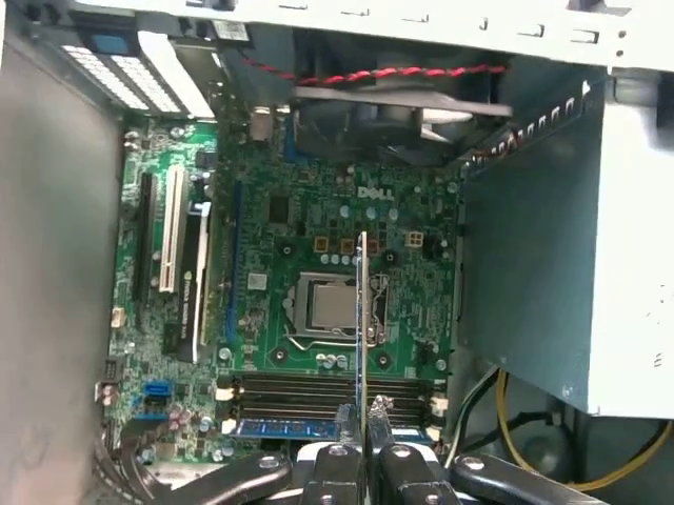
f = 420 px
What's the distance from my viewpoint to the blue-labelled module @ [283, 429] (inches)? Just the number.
11.1
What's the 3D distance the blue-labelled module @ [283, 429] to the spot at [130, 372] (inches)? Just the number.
4.5
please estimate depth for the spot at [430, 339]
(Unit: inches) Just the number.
12.2
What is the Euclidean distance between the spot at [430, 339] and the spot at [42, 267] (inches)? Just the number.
9.8
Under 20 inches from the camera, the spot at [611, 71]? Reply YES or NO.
YES
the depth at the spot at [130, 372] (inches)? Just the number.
11.4
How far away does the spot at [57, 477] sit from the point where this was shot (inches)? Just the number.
9.5
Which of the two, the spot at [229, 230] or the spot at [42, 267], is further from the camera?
spot at [229, 230]
